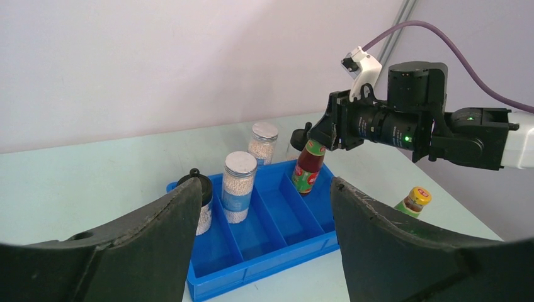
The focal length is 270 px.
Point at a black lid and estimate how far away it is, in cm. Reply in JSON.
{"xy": [299, 136], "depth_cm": 64.3}
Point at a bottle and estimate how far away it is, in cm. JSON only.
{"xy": [310, 160], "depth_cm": 55.0}
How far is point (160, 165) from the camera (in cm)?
64.1
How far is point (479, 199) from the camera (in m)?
0.757
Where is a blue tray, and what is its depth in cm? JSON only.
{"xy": [284, 245], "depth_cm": 48.2}
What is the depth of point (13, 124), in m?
0.559
